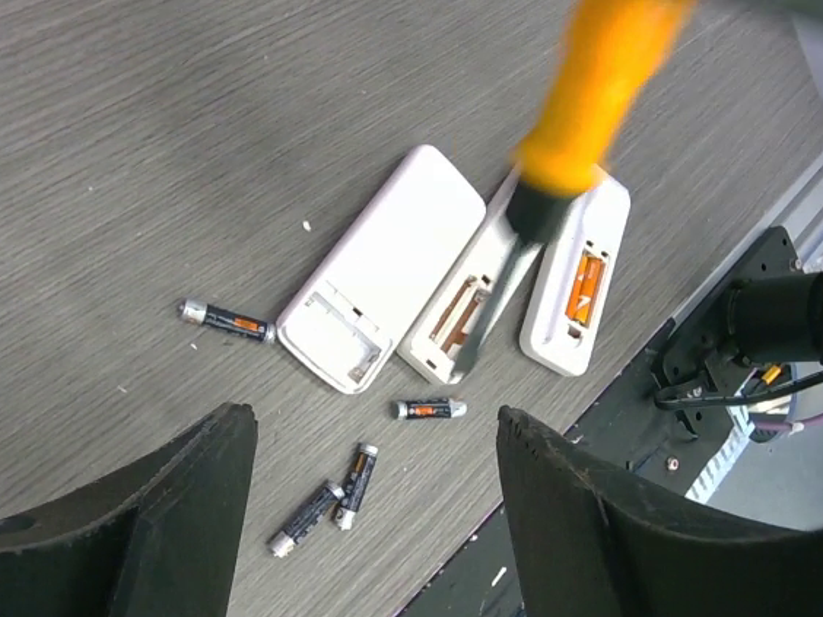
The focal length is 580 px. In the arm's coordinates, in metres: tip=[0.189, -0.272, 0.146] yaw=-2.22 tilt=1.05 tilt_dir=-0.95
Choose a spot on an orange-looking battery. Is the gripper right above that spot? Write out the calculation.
Orange-looking battery: at (584, 282)
Where the gripper would land: (248, 412)
Gap right in the image ≈ 0.195 m
Gap up in the image ≈ 0.075 m
Image right, in the arm's axes = (cos(yaw), sin(yaw)) = (cos(-2.22), sin(-2.22)) = (-0.605, -0.797)
Image up, in the arm's axes = (-sin(yaw), cos(yaw)) = (0.797, -0.605)
Move = gap right * image right + gap up * image up = 0.195 * (-0.605, -0.797) + 0.075 * (0.797, -0.605) = (-0.058, -0.201) m
New position = tip + move = (0.189, -0.272) + (-0.058, -0.201) = (0.131, -0.473) m
Distance to move = sqrt((-0.058)^2 + (-0.201)^2) = 0.209 m
Lined up (within 0.02 m)? 0.209 >= 0.02, so no
